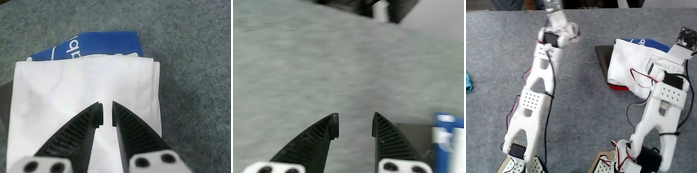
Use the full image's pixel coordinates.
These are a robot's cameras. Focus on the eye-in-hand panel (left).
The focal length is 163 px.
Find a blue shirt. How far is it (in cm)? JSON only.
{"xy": [97, 43], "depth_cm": 20.2}
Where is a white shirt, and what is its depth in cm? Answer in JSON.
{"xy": [72, 82], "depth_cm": 19.0}
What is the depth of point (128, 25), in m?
0.296
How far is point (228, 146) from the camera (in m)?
0.225
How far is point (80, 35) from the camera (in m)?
0.208
